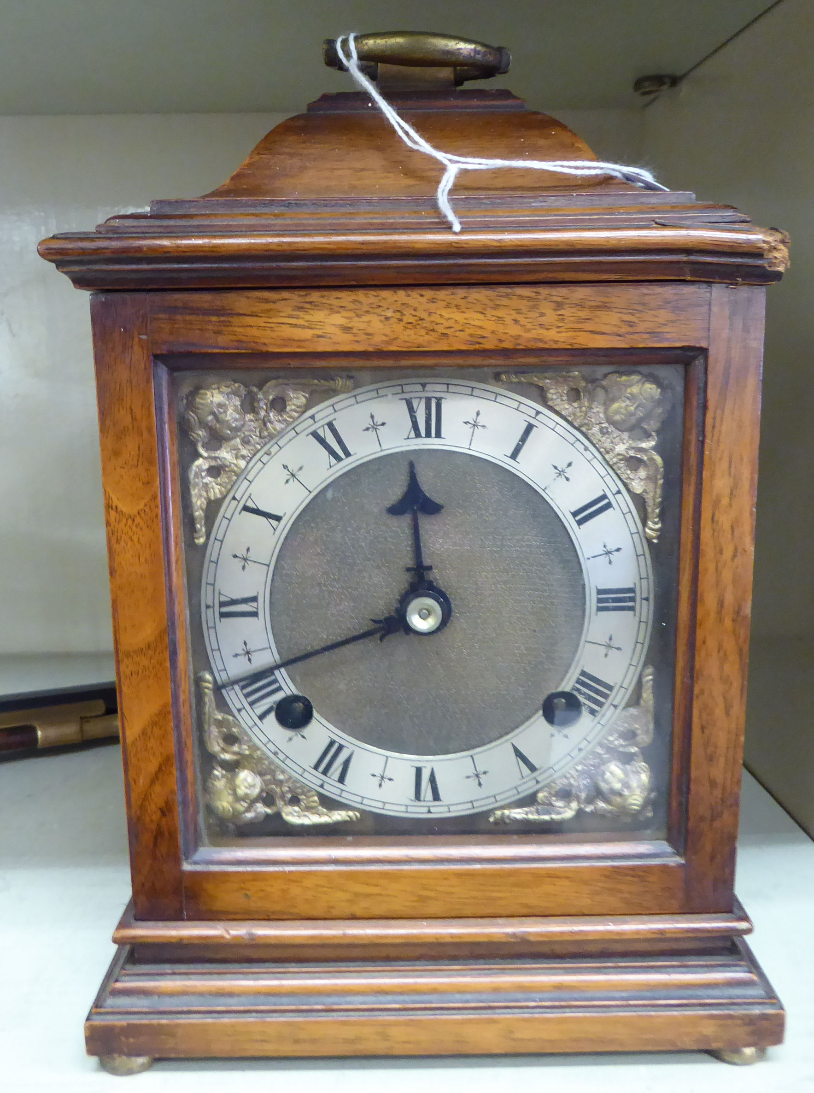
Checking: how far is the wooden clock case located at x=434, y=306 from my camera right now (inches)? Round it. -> Around 15 in.
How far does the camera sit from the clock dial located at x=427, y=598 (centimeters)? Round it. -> Close to 39 cm.
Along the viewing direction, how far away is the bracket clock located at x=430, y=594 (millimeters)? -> 389 mm or so.
